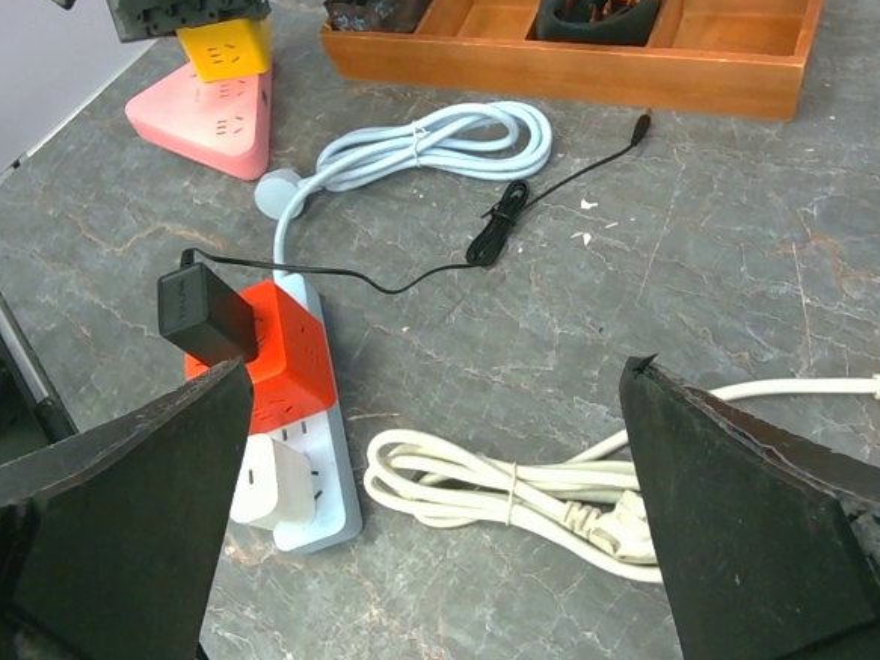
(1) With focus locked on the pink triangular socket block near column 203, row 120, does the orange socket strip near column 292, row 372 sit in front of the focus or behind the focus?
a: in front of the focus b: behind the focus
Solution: a
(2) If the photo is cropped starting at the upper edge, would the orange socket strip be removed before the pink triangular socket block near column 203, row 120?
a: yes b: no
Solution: b
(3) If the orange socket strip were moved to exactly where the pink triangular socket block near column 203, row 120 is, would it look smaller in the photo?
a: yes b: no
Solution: a
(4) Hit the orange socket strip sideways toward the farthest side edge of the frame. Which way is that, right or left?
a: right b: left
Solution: a
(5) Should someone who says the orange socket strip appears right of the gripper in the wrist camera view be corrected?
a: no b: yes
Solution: b
